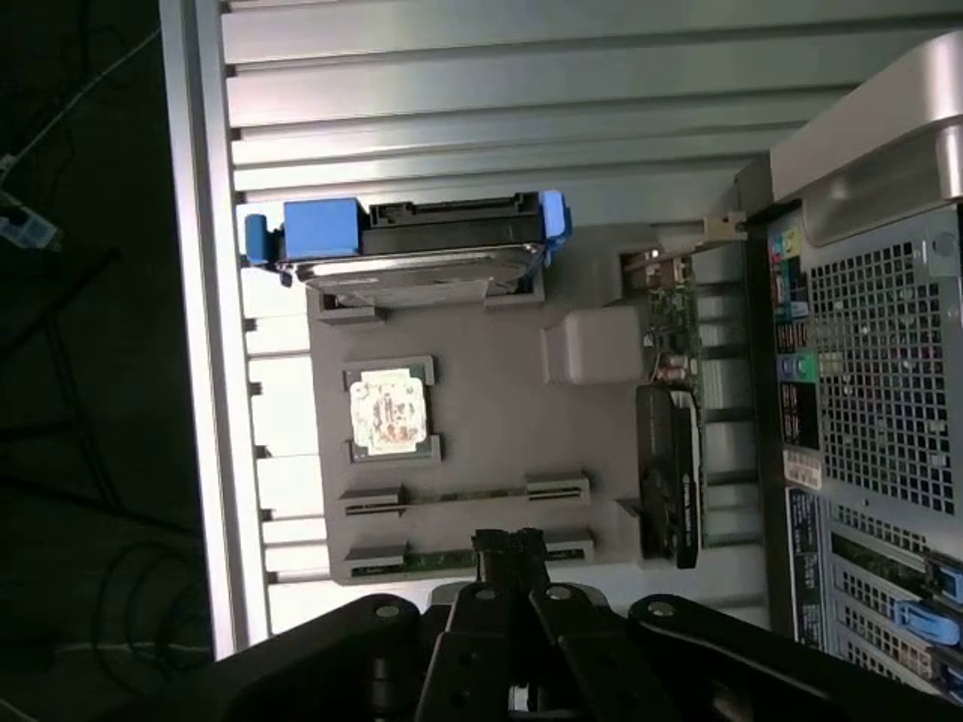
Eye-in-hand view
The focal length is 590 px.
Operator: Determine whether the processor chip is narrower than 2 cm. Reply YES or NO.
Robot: NO.
